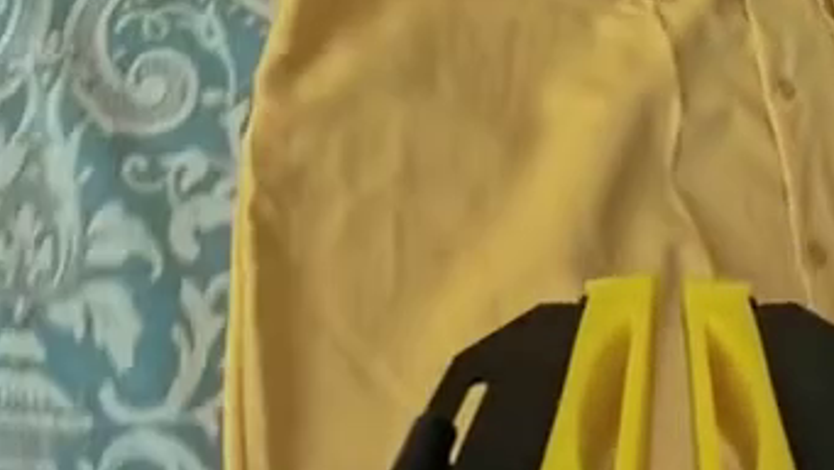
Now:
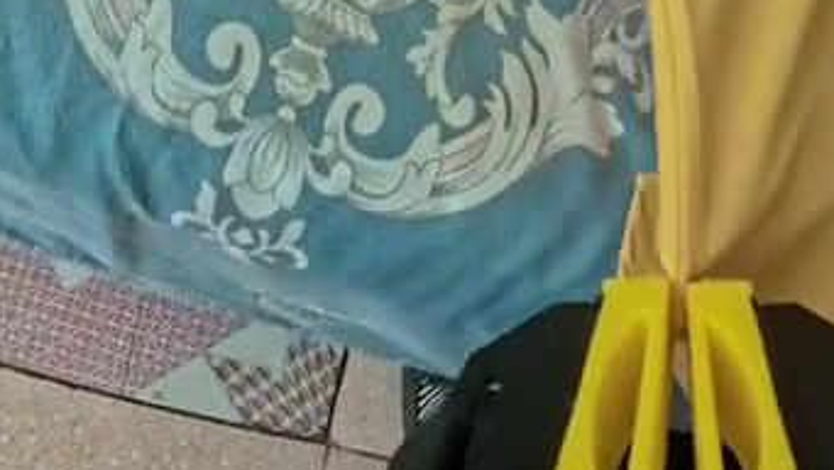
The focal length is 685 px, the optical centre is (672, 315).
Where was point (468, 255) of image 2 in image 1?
out of view
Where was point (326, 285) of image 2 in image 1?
out of view
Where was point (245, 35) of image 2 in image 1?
out of view
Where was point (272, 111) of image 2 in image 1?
out of view
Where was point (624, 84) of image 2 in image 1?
out of view
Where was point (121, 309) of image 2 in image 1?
out of view
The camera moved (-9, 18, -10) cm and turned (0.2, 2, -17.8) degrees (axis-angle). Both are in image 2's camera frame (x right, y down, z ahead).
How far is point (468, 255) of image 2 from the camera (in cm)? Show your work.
Match in image 1: out of view, so can't triangulate
Depth ≈ 29.9 cm
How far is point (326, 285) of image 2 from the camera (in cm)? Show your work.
Match in image 1: out of view, so can't triangulate
Depth ≈ 29.2 cm
